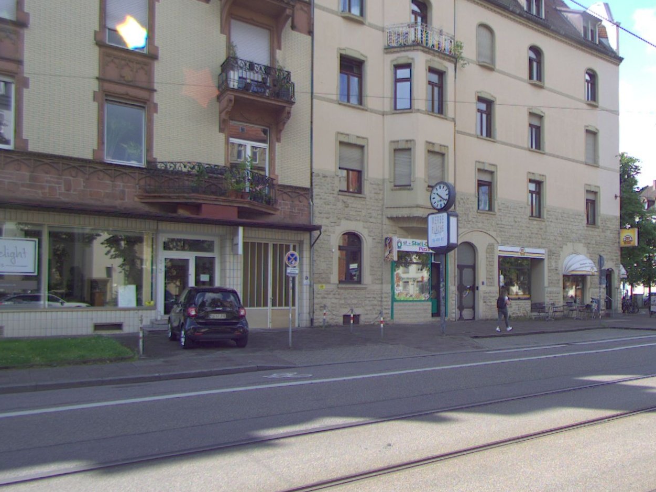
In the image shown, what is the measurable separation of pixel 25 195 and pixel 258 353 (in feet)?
27.8

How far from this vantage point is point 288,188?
1957 centimetres

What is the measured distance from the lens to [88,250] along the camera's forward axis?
2133cm

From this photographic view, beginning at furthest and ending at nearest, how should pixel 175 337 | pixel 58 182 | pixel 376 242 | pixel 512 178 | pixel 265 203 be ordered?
pixel 512 178
pixel 376 242
pixel 265 203
pixel 58 182
pixel 175 337

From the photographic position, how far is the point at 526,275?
84.7ft

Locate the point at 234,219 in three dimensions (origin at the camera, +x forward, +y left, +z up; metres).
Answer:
(17.88, 3.10, 0.84)

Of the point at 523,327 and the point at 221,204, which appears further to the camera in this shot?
the point at 523,327

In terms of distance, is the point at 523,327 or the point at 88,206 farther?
the point at 523,327

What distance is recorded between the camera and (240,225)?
18.5 meters

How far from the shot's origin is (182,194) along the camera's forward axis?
16890 millimetres

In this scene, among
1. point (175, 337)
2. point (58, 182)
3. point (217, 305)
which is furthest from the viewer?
point (58, 182)

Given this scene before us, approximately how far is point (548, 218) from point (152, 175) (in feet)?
65.7

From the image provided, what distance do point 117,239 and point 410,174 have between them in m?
12.1

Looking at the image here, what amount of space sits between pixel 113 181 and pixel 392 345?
32.1 ft

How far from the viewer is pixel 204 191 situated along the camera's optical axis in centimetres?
1715

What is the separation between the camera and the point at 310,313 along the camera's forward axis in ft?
64.2

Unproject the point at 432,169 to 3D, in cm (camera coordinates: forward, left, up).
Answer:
(2182, -445, 314)

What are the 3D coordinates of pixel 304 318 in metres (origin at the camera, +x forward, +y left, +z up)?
(19.51, 0.86, -2.64)

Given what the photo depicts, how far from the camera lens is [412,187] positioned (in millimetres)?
21157

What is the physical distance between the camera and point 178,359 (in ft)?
36.8

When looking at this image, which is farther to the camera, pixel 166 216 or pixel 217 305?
pixel 166 216

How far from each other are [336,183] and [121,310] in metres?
9.01

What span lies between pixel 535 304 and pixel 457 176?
8.02 m
